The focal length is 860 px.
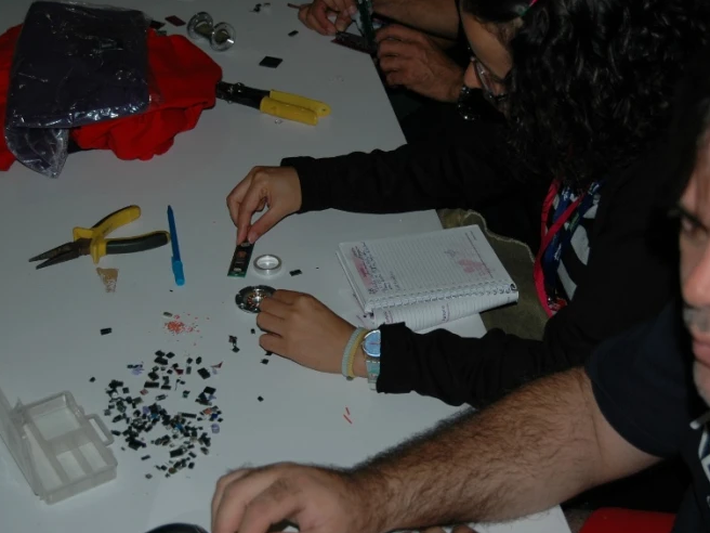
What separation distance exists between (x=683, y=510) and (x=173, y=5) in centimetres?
145

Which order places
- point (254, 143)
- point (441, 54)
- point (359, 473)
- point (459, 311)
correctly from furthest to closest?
point (441, 54)
point (254, 143)
point (459, 311)
point (359, 473)

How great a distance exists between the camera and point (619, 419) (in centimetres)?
113

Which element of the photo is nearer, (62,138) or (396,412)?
(396,412)

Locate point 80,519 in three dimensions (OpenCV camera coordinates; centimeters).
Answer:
(-32, 30, 100)

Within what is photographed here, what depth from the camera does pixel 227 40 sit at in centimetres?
180

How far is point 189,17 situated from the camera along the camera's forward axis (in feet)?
6.15

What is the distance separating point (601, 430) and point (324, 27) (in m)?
1.12

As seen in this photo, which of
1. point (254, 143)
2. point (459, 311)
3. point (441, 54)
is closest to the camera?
point (459, 311)

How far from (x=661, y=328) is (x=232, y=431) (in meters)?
0.56

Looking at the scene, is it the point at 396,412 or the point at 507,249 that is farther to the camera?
the point at 507,249

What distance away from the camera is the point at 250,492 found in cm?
96

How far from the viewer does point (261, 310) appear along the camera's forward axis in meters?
1.25

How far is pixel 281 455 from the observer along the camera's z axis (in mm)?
1077

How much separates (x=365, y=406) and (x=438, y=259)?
1.00 ft

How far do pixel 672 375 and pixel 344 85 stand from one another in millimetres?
943

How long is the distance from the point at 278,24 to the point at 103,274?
85 centimetres

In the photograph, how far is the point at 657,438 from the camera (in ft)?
3.65

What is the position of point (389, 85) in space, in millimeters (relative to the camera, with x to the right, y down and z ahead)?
(79, -422, 1998)

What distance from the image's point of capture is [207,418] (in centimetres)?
112

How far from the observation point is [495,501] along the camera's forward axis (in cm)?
107

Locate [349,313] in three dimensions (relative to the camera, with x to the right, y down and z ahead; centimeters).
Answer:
(-1, 7, 129)

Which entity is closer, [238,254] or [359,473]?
[359,473]
